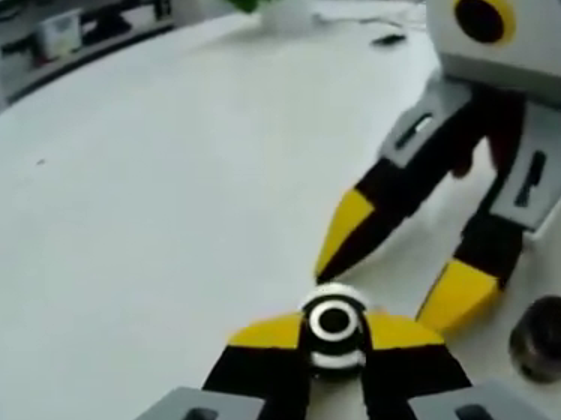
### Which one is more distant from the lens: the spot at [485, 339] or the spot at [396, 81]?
The spot at [396, 81].

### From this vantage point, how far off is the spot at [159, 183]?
About 0.251 m.

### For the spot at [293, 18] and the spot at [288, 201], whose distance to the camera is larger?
The spot at [293, 18].

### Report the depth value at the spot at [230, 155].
About 0.272 m.

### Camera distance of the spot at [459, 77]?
About 0.131 m.

